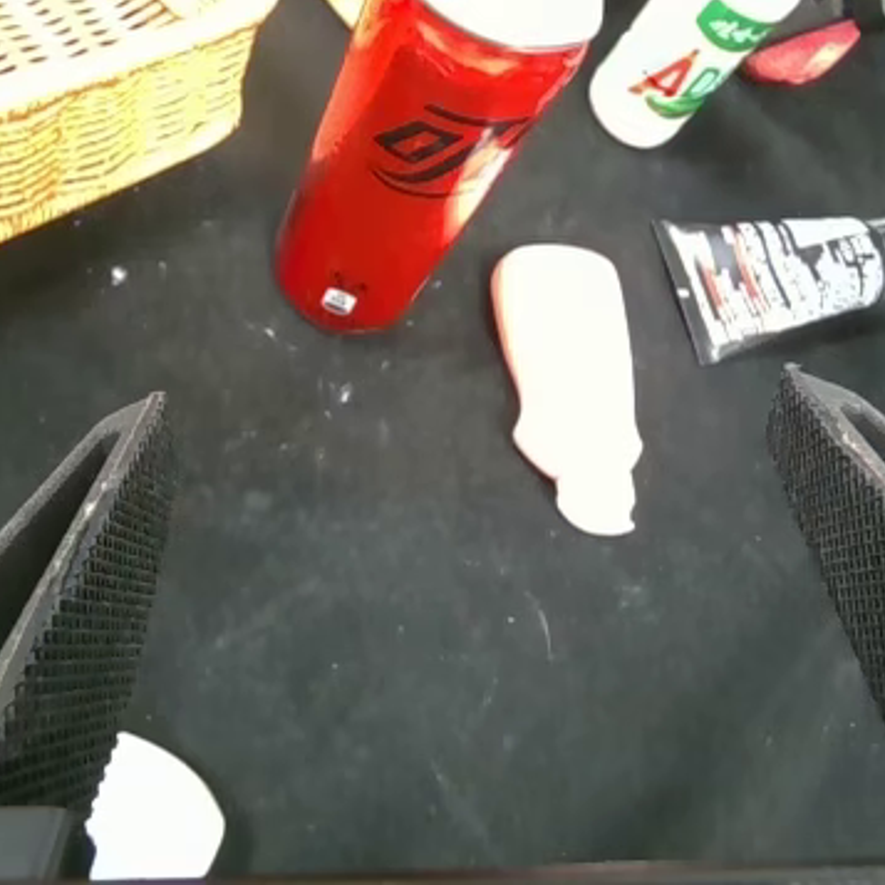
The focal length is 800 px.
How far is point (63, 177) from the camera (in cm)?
26.4
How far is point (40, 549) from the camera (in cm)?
8.7
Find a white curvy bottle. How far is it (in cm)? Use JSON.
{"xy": [554, 286], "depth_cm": 31.8}
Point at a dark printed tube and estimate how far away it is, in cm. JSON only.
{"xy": [767, 276], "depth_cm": 37.7}
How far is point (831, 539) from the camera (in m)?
0.11
